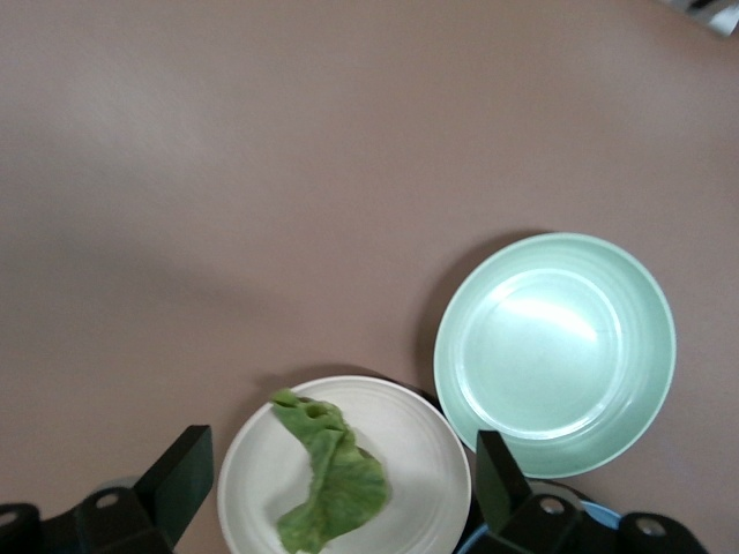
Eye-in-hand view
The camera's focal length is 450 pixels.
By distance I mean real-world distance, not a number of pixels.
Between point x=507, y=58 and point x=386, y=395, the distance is 28.4 centimeters.
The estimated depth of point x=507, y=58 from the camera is 35.3 centimeters.
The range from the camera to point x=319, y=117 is 34.7 centimeters.
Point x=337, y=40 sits 34.2 centimeters from the camera.
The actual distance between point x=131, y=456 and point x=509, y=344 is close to 32.2 centimeters.
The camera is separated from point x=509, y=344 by 36.5 centimeters.
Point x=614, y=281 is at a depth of 35.9 centimeters.
